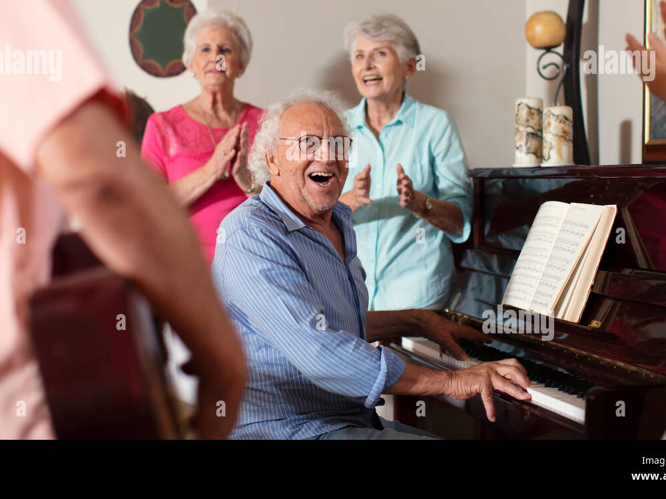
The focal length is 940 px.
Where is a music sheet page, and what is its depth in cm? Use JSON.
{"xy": [565, 254], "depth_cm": 239.0}
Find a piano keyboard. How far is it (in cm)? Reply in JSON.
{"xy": [537, 372], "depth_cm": 228.5}
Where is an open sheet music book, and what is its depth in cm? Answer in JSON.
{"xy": [560, 259], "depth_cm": 239.9}
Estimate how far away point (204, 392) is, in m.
1.25
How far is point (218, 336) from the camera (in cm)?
121.9
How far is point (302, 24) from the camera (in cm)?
349.2
